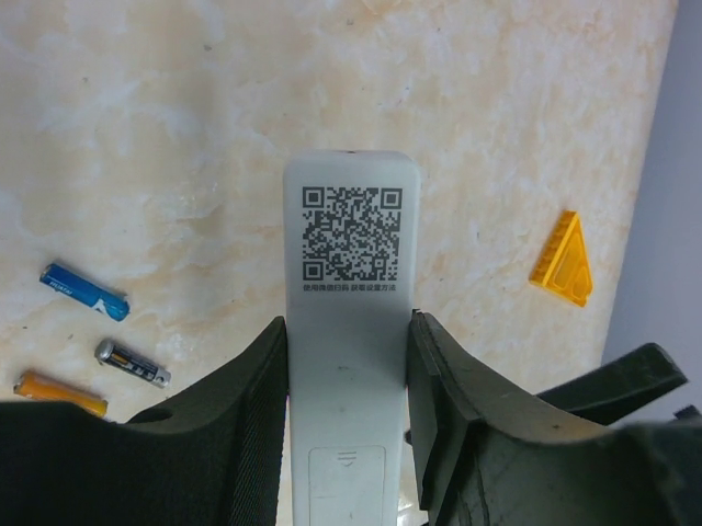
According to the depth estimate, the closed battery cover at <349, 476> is 0.150 meters from the camera.
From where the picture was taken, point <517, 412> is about 0.082 meters away.
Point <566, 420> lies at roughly 0.080 meters from the camera.
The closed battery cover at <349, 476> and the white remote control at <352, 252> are 0.075 meters apart.
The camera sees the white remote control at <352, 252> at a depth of 0.124 meters.
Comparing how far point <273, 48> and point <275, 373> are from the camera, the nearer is point <275, 373>.
